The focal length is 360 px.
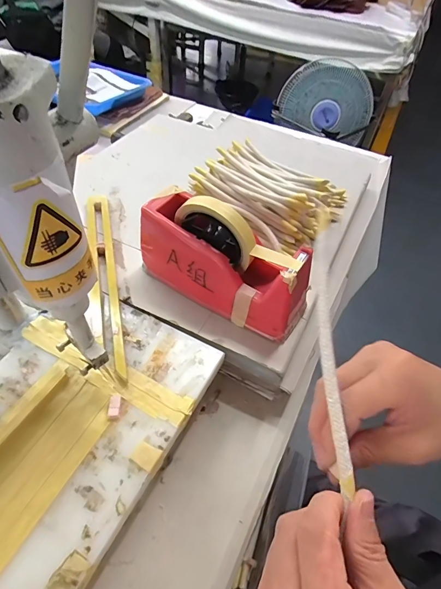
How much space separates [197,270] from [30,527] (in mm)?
268

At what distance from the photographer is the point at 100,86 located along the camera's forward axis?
835 mm

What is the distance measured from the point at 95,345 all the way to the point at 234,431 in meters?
0.184

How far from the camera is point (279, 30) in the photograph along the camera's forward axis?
1.585 metres

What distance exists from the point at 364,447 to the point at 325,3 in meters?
1.937

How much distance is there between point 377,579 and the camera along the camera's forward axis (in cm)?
19.0

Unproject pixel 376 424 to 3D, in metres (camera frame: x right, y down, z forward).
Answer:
(0.109, 0.091, 0.249)

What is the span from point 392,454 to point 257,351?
0.180 meters

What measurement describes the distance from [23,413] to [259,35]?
183.3cm

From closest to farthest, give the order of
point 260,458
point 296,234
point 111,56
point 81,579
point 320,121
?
1. point 81,579
2. point 260,458
3. point 296,234
4. point 320,121
5. point 111,56

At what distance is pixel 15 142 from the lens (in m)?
0.167

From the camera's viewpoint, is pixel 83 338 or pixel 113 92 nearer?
pixel 83 338

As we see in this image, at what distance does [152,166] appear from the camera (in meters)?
0.599

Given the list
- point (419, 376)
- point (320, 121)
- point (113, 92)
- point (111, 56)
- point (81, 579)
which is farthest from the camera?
point (111, 56)

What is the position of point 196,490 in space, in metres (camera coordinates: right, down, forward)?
(-0.024, 0.198, 0.361)

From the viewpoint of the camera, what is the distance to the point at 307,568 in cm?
18.3

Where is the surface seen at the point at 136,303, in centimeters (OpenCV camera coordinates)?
(-10.1, 1.1, 42.9)

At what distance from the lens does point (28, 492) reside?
0.298 metres

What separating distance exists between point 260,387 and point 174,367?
0.111 meters

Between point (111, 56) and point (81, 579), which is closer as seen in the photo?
point (81, 579)

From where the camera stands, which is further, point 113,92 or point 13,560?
point 113,92

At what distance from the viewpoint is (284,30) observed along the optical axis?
1.580m

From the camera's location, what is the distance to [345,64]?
4.992 feet
